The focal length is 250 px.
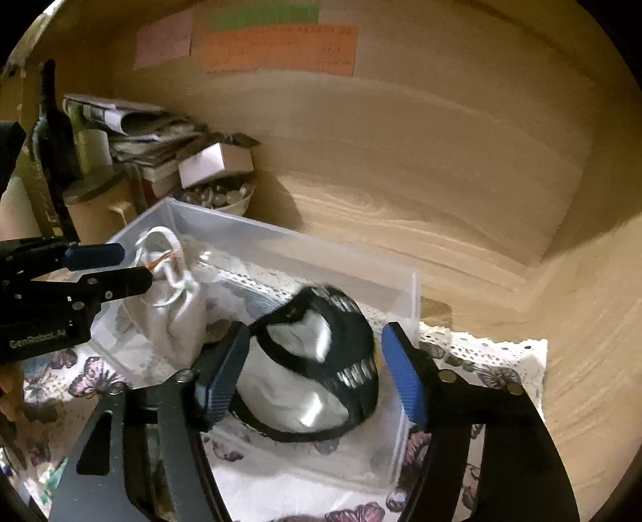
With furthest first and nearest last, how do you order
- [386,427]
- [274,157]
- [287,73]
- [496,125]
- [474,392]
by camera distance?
[274,157] → [287,73] → [496,125] → [386,427] → [474,392]

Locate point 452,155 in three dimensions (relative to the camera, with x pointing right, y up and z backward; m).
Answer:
(0.155, 0.124, -0.227)

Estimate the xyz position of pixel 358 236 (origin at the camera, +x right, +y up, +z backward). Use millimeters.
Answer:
(60, 41, -333)

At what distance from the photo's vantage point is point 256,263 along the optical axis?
26.3 cm

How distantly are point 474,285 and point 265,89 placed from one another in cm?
38.3

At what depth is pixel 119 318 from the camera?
19.2 centimetres

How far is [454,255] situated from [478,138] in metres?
0.16

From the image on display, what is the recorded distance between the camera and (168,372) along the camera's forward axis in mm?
166

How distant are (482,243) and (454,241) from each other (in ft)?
0.14

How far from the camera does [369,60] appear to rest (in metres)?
0.19

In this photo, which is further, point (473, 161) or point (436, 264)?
point (436, 264)

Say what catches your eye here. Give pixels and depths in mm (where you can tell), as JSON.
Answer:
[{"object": "matching wooden desktop", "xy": [582, 361]}, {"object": "clear plastic bin", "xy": [405, 297]}, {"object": "pale wood-grain back wall", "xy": [401, 133], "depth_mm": 234}]

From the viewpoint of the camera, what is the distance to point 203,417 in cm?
6.1

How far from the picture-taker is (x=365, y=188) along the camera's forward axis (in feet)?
0.95

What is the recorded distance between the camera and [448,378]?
2.92 inches

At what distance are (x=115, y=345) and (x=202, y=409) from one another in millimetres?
190

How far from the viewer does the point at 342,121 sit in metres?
0.25
